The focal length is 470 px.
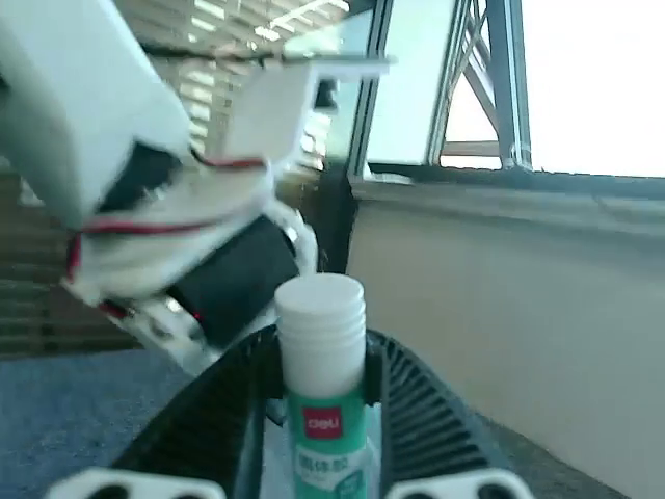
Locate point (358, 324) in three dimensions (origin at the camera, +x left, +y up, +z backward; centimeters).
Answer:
(-0.3, -1.8, -11.2)

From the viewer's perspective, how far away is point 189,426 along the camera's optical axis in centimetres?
8.8

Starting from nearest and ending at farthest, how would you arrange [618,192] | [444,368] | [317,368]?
[317,368] → [618,192] → [444,368]

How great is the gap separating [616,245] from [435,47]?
412 millimetres

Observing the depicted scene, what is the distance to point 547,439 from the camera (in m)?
0.50

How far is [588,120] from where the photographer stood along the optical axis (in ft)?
2.21

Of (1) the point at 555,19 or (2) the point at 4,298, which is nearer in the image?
(2) the point at 4,298

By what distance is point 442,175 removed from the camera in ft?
1.93

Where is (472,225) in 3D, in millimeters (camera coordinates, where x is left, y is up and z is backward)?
(-157, 31, -582)

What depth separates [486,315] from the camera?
1.857 feet

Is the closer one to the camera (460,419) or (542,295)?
(460,419)

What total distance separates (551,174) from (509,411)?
0.882ft

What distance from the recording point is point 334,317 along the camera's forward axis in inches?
4.22

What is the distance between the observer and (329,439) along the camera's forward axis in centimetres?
11.6

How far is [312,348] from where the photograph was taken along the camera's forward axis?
0.11 m

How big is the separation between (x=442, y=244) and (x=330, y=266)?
0.20 m

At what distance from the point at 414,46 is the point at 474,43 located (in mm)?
90

